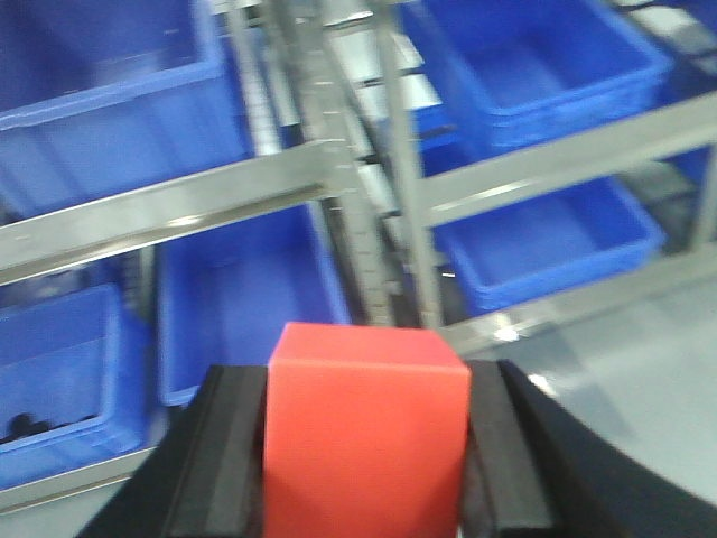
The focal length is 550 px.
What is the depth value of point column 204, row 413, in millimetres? 92 millimetres
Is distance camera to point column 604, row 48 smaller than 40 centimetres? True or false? false
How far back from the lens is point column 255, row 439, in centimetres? 8.9 centimetres
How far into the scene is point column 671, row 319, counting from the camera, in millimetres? 1182 millimetres
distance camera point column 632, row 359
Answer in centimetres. 116.7 centimetres
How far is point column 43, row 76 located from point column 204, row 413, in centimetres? 108.2 centimetres
